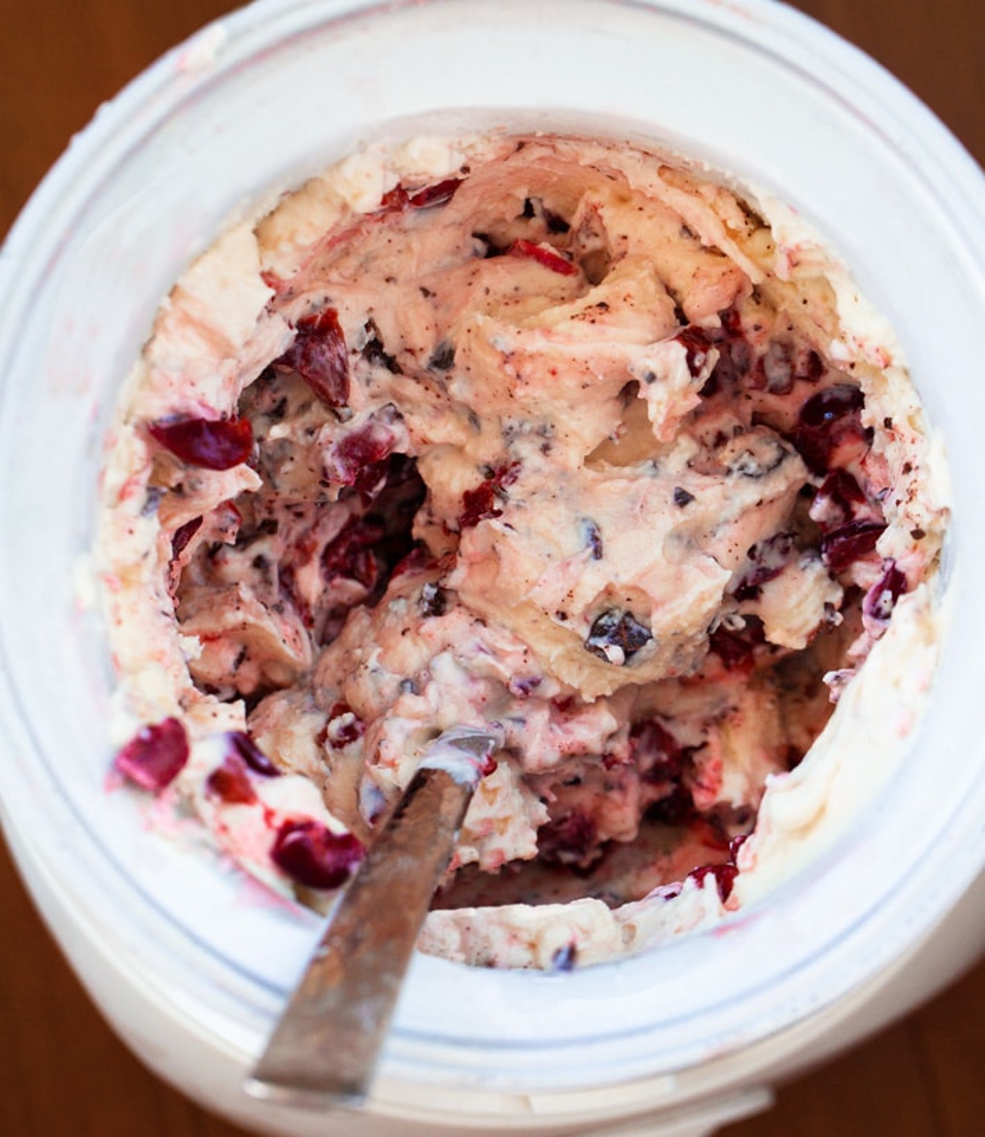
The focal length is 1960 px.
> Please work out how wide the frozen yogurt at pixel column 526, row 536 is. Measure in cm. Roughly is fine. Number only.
13
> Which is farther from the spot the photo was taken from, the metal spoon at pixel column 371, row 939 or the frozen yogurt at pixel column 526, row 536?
frozen yogurt
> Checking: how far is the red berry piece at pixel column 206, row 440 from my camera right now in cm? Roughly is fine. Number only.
27
